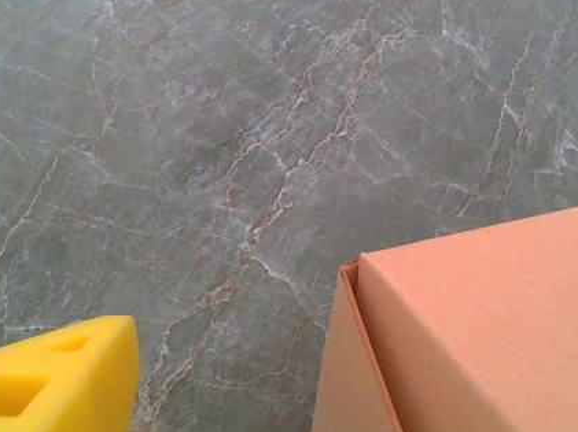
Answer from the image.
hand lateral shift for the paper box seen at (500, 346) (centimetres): right: 3
